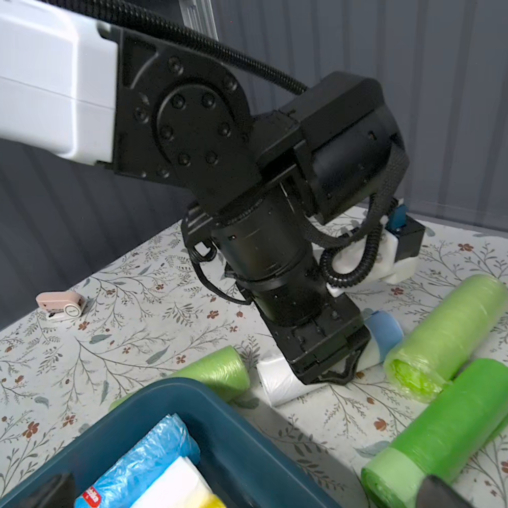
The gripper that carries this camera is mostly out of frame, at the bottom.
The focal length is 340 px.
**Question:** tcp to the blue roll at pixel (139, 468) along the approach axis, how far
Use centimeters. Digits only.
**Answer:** 12.7

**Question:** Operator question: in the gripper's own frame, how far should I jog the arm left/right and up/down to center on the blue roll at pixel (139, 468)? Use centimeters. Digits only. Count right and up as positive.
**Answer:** -8.9, -14.8

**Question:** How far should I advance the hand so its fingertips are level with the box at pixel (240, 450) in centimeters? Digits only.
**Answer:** 13.2

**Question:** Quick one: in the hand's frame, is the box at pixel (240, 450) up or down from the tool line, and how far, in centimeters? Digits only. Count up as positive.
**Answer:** -13.3

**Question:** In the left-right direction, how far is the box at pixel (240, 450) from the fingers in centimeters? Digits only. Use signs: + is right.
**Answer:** -0.8

